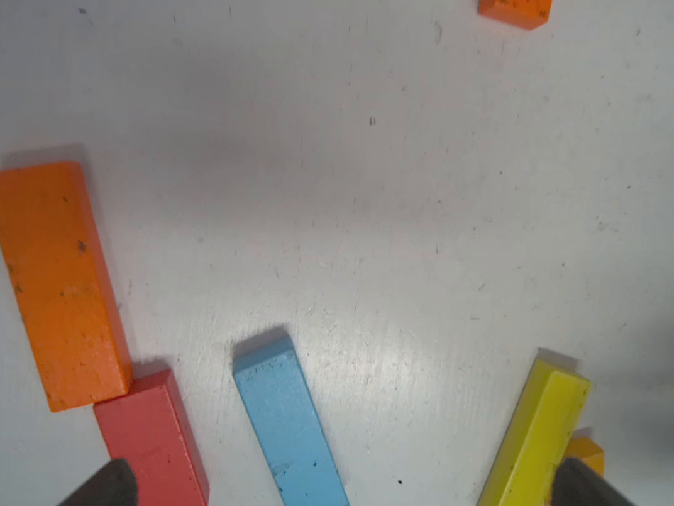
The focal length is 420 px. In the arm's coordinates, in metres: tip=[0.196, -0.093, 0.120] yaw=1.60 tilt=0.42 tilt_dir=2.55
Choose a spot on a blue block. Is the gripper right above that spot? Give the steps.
Blue block: at (270, 379)
Where the gripper would land: (263, 313)
Error right in the image ≈ 0.000 m
Error up in the image ≈ -0.024 m
Image right, in the arm's axes = (cos(yaw), sin(yaw)) = (cos(1.60), sin(1.60)) = (-0.029, 1.000)
Image up, in the arm's axes = (-sin(yaw), cos(yaw)) = (-1.000, -0.029)
Move = error right · image right + error up · image up = 0.000 · (-0.029, 1.000) + (-0.024) · (-1.000, -0.029) = (0.024, 0.001) m
New position = tip + move = (0.196, -0.093) + (0.024, 0.001) = (0.220, -0.092) m
Length of the move = √(0.024² + 0.001²) = 0.024 m
Lined up (within 0.02 m)? 0.024 ≥ 0.02, so no
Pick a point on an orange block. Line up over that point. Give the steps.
Orange block: at (39, 203)
Where the gripper would land: (263, 313)
Error right in the image ≈ -0.085 m
Error up in the image ≈ 0.051 m
Image right, in the arm's axes = (cos(yaw), sin(yaw)) = (cos(1.60), sin(1.60)) = (-0.029, 1.000)
Image up, in the arm's axes = (-sin(yaw), cos(yaw)) = (-1.000, -0.029)
Move = error right · image right + error up · image up = -0.085 · (-0.029, 1.000) + 0.051 · (-1.000, -0.029) = (-0.049, -0.086) m
New position = tip + move = (0.196, -0.093) + (-0.049, -0.086) = (0.147, -0.179) m
Length of the move = √((-0.049)² + (-0.086)²) = 0.099 m
Lined up to begin with (within 0.02 m)? 0.099 ≥ 0.02, so no
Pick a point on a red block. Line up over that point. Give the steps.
Red block: at (144, 421)
Where the gripper would land: (263, 313)
Error right in the image ≈ -0.053 m
Error up in the image ≈ -0.036 m
Image right, in the arm's axes = (cos(yaw), sin(yaw)) = (cos(1.60), sin(1.60)) = (-0.029, 1.000)
Image up, in the arm's axes = (-sin(yaw), cos(yaw)) = (-1.000, -0.029)
Move = error right · image right + error up · image up = -0.053 · (-0.029, 1.000) + (-0.036) · (-1.000, -0.029) = (0.038, -0.052) m
New position = tip + move = (0.196, -0.093) + (0.038, -0.052) = (0.234, -0.145) m
Length of the move = √(0.038² + (-0.052)²) = 0.064 m
Lined up to begin with (within 0.02 m)? 0.064 ≥ 0.02, so no
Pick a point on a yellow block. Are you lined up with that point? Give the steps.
Yellow block: at (554, 395)
Where the gripper would land: (263, 313)
Error right in the image ≈ 0.154 m
Error up in the image ≈ -0.052 m
Image right, in the arm's axes = (cos(yaw), sin(yaw)) = (cos(1.60), sin(1.60)) = (-0.029, 1.000)
Image up, in the arm's axes = (-sin(yaw), cos(yaw)) = (-1.000, -0.029)
Move = error right · image right + error up · image up = 0.154 · (-0.029, 1.000) + (-0.052) · (-1.000, -0.029) = (0.048, 0.156) m
New position = tip + move = (0.196, -0.093) + (0.048, 0.156) = (0.244, 0.063) m
Length of the move = √(0.048² + 0.156²) = 0.163 m
Lined up (within 0.02 m)? 0.163 ≥ 0.02, so no
